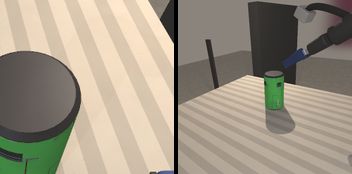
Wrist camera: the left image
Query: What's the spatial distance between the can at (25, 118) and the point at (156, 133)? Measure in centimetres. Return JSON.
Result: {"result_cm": 19.0}
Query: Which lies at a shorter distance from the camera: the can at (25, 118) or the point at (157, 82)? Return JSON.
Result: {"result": "can at (25, 118)"}
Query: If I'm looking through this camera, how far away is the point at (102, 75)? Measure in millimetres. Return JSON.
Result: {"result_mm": 357}
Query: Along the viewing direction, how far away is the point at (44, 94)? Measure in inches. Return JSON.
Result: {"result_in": 7.2}
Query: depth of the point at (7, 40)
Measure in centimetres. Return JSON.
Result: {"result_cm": 35.8}
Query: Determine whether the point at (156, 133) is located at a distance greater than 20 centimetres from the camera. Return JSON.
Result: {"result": true}
